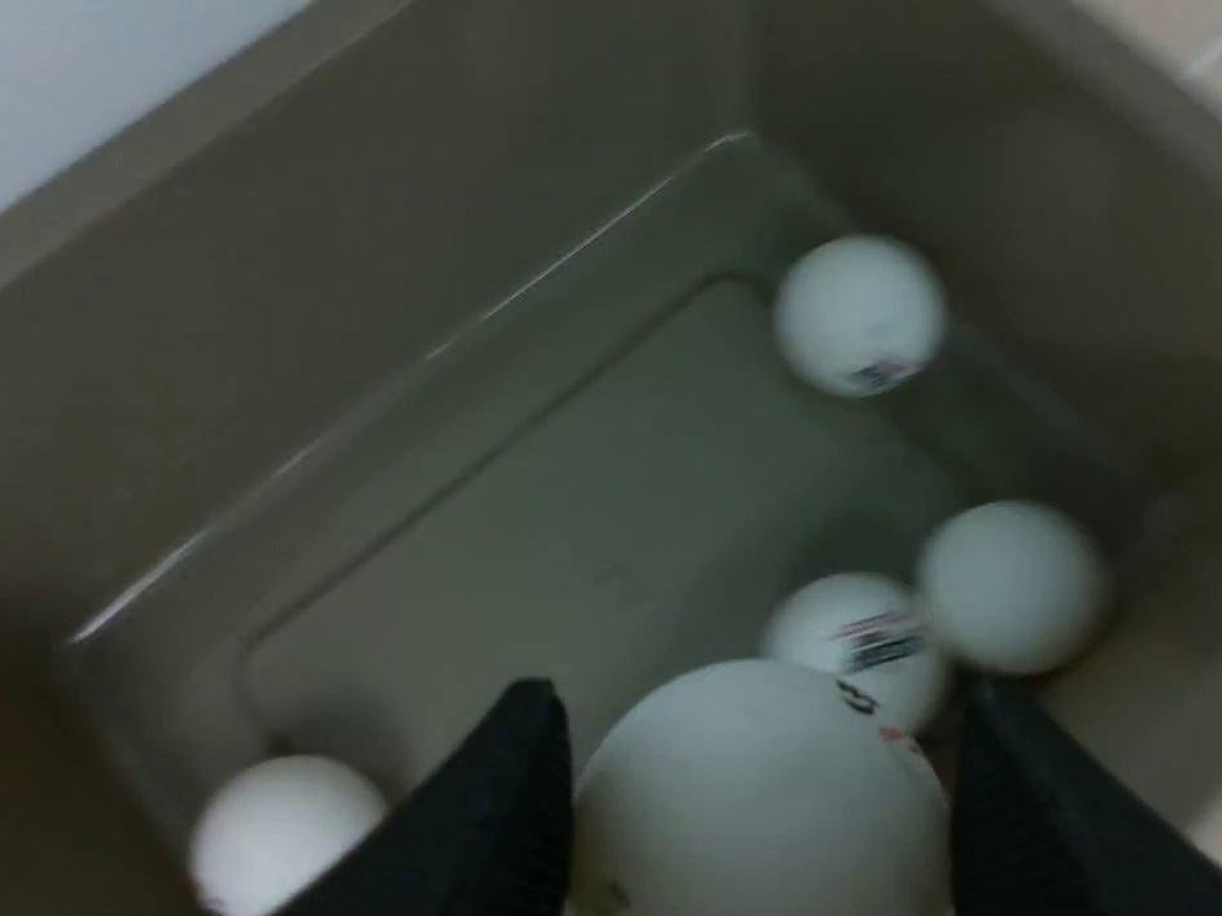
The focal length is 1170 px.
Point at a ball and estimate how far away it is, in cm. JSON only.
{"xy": [859, 296], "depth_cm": 27.6}
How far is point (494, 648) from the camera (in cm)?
28.8
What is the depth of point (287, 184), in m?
0.255
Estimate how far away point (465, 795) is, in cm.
9.2
